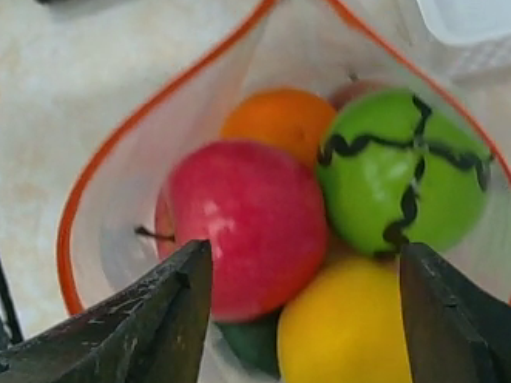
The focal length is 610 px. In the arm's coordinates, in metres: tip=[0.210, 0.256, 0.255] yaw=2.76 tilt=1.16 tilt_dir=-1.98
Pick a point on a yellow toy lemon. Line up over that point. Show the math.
Yellow toy lemon: pixel (341, 331)
Where the gripper would land: (294, 292)
Error right in the picture ≈ 0.019 m
Error up in the picture ≈ -0.016 m
Picture right, in the arm's axes = (cos(yaw), sin(yaw)) = (cos(2.76), sin(2.76)) = (-0.928, 0.372)
Picture up, in the arm's axes = (-sin(yaw), cos(yaw)) = (-0.372, -0.928)
Move = error right × picture right + error up × picture up = 0.019 × (-0.928, 0.372) + (-0.016) × (-0.372, -0.928) = (-0.012, 0.022) m
New position = tip + move = (0.210, 0.256) + (-0.012, 0.022) = (0.198, 0.278) m
Distance to move = √((-0.012)² + 0.022²) = 0.025 m
Lined up to begin with (within 0.02 m)? 0.025 ≥ 0.02, so no
